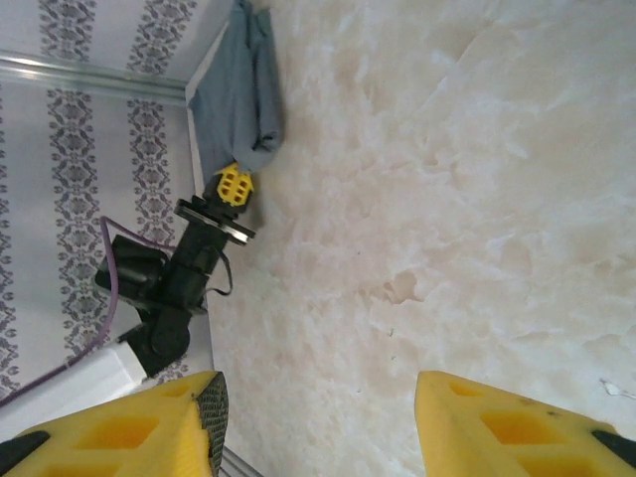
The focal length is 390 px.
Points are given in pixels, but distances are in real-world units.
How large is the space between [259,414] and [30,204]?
529 millimetres

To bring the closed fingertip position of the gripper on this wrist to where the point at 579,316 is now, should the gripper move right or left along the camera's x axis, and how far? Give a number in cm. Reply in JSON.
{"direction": "right", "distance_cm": 15.1}

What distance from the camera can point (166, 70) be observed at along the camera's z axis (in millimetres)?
762

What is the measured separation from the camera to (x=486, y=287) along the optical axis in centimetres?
27.2

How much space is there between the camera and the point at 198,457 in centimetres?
7.4

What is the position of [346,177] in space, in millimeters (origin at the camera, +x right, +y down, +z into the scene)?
(28, -65, 390)

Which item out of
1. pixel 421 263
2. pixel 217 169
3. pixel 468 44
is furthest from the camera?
pixel 217 169

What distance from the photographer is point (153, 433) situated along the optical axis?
64 mm

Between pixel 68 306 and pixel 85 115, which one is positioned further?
pixel 85 115

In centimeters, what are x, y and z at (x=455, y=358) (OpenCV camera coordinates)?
(10.5, 8.8, 29.7)

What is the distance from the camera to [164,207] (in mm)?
792

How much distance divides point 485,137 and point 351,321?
8.55 inches

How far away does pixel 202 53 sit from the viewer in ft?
2.361

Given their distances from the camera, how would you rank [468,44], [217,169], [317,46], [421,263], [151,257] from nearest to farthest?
[468,44] → [421,263] → [317,46] → [151,257] → [217,169]

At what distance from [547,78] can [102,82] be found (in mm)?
777

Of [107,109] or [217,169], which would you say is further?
[107,109]

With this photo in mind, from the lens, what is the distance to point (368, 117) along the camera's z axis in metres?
0.360

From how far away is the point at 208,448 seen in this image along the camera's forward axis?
0.081m

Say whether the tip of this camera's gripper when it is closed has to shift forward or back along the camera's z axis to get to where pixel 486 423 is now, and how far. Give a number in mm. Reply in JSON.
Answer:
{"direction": "back", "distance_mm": 25}

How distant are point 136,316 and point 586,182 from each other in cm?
73.6

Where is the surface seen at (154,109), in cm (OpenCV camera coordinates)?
(-34.0, -27.6, 80.7)

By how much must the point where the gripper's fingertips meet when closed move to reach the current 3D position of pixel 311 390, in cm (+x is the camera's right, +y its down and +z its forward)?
(-0.9, 14.1, 37.4)

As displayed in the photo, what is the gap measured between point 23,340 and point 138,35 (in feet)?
1.783

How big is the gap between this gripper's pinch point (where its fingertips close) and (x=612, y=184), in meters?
0.206

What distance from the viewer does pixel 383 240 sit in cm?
35.4

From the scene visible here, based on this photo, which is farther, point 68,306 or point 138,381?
point 68,306

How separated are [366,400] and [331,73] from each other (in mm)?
333
